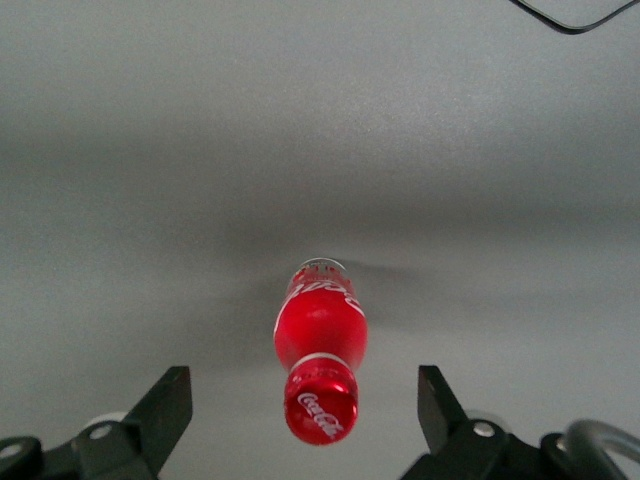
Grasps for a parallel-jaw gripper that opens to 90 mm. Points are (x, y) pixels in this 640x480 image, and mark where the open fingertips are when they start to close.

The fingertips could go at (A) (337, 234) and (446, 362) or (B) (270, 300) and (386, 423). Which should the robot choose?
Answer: B

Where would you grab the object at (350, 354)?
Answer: [[260, 356], [377, 351]]

